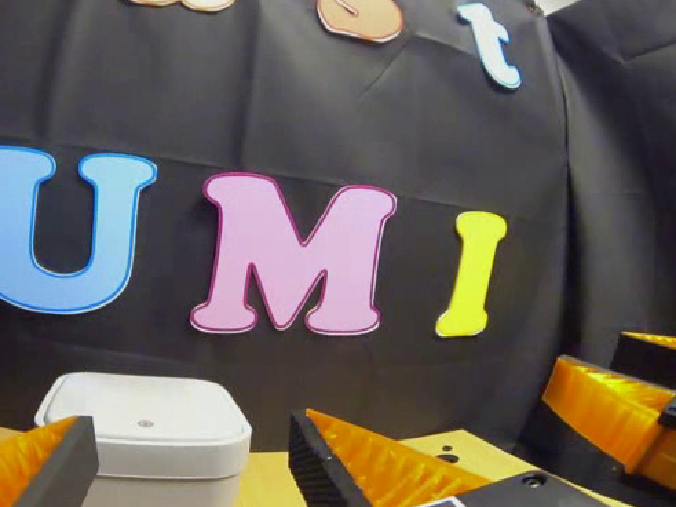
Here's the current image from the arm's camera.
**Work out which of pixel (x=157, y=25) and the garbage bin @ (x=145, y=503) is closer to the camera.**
garbage bin @ (x=145, y=503)

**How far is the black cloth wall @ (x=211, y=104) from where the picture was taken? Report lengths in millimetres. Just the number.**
693

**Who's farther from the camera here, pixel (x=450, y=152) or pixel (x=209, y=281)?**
pixel (x=450, y=152)

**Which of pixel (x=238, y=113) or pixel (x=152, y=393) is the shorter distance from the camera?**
pixel (x=152, y=393)

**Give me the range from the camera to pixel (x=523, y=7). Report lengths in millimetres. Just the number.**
1034

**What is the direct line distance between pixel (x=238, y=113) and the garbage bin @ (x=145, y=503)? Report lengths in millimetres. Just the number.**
672

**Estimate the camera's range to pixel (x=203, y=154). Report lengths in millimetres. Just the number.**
692

